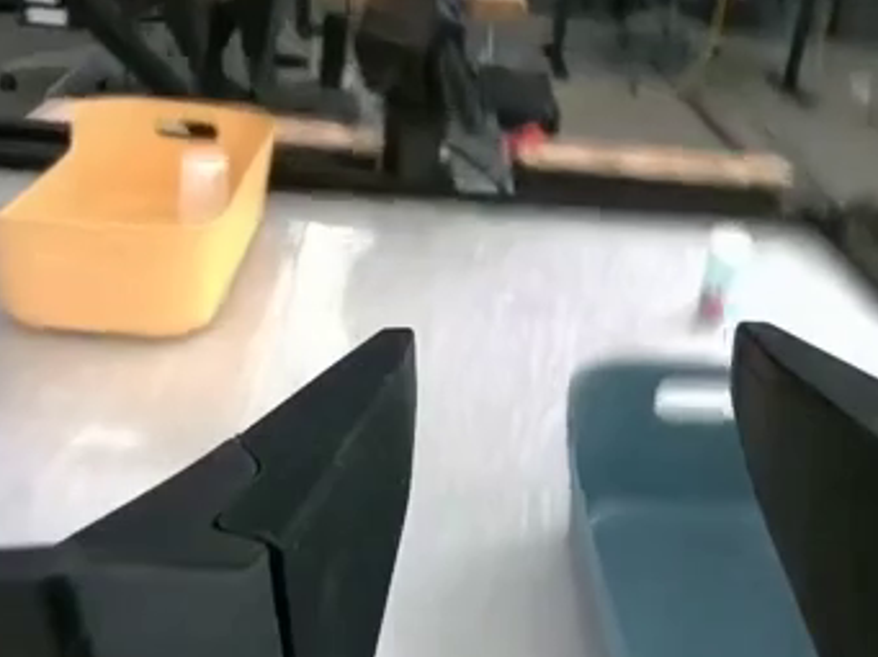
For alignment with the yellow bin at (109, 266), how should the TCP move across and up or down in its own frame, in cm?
left 22.5 cm, down 11.9 cm
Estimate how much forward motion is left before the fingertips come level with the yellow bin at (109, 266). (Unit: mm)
312 mm
